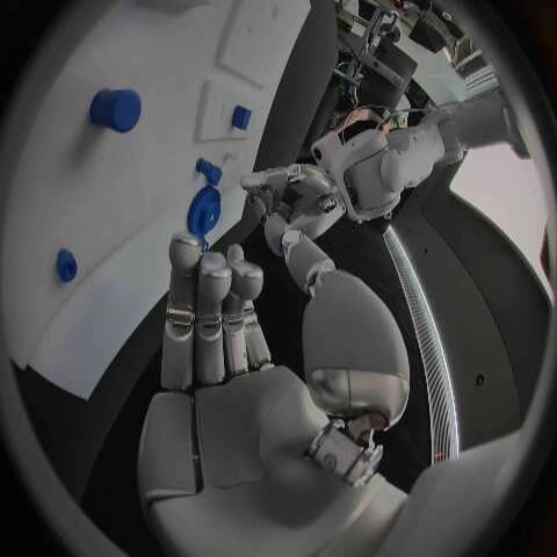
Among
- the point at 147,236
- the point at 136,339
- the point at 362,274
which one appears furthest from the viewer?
the point at 362,274

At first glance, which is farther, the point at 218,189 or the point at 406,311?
the point at 406,311

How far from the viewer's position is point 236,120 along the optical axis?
5.94 inches

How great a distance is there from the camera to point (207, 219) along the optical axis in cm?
19.7

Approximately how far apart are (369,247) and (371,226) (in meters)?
0.853

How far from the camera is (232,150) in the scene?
7.89 inches

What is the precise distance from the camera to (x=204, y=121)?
11.9cm

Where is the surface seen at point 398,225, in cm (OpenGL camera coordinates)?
(209.4, 71.0, -209.4)

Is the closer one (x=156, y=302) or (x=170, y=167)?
(x=170, y=167)

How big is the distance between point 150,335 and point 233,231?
0.868ft

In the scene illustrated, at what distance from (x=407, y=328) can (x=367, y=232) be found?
1.288 m

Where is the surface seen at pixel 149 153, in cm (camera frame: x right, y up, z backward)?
(-10.3, 8.3, -8.9)

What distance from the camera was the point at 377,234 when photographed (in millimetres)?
2346

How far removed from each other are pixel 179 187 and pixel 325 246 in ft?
4.414

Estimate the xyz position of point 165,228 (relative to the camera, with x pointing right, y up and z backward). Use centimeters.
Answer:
(-12.5, 4.6, -15.2)

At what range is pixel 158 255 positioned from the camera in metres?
0.159

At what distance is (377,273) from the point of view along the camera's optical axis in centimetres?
158.1

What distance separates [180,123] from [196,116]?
21mm

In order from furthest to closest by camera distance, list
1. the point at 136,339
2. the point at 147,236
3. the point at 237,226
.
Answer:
the point at 237,226 > the point at 136,339 > the point at 147,236

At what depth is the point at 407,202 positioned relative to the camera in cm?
186.9

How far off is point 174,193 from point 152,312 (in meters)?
0.148

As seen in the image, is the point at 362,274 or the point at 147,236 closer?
the point at 147,236

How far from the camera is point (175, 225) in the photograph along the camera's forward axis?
0.554 ft
